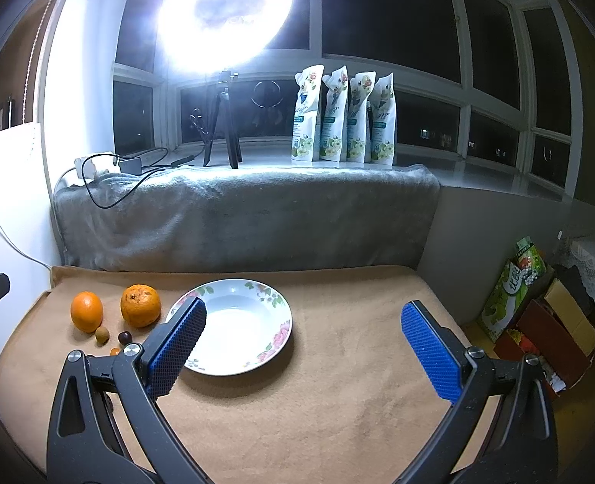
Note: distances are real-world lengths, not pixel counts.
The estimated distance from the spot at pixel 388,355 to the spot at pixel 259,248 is 10.2 inches.
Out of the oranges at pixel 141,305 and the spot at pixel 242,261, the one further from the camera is the spot at pixel 242,261.
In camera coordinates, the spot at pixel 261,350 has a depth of 10.7 inches.
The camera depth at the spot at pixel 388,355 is 10.6 inches.
